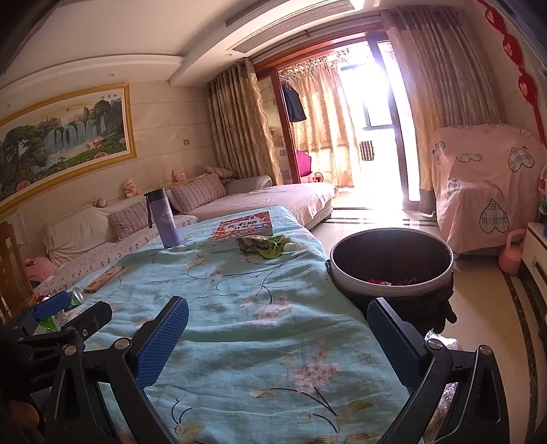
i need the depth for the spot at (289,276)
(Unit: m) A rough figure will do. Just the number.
0.34
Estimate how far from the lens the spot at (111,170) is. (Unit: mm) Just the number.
1943
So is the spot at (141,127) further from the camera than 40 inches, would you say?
yes
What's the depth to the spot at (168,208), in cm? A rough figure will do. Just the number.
61
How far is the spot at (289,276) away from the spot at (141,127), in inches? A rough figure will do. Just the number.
113
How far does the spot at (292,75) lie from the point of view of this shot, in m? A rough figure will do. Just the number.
2.88
